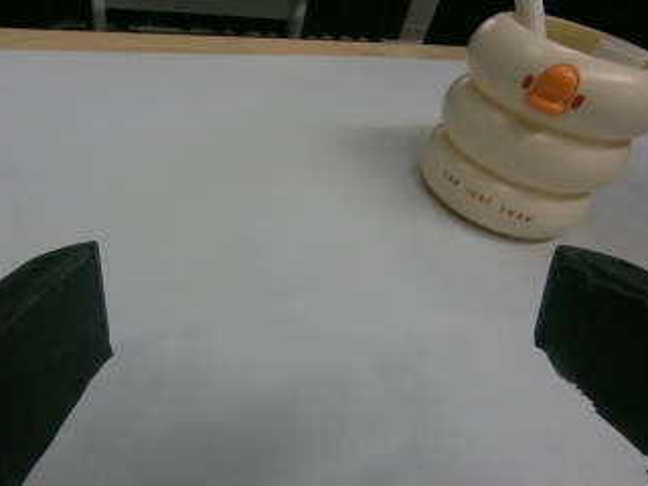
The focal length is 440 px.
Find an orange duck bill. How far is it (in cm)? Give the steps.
Position in the image: (553, 88)
Edge pixels: (538, 79), (572, 96)
Span in pixels = sqrt((572 - 538)^2 + (96 - 79)^2) = 38 px
Actual span: about 1.6 cm
Distance = focal length * actual span / span in pixels = 440 * 1.6 / 38 = 18.5 cm
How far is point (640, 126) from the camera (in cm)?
20.2
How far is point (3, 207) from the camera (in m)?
0.20
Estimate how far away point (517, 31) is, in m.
0.21
